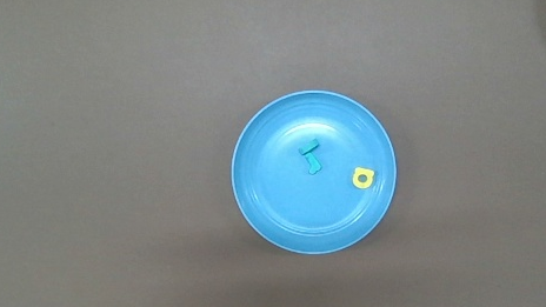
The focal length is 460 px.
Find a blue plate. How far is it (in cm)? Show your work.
Location: (273, 220)
Edge pixels: (231, 172), (397, 172)
Span in the image = 397 - 231 = 166 px
Physical span ≈ 19.9 cm
Depth = focal length × physical span / span in the image = 460 × 19.9 / 166 = 55.1 cm
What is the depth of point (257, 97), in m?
0.563
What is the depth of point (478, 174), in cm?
56.7
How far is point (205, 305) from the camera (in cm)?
60.3
